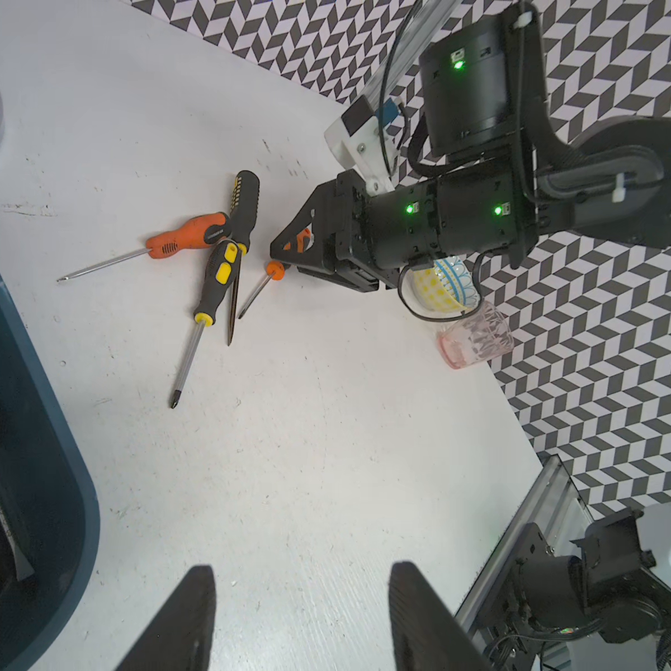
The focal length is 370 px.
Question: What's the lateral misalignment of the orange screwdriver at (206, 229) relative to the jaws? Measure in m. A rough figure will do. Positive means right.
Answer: -0.07

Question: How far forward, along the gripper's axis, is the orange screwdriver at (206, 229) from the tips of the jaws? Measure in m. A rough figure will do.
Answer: 0.29

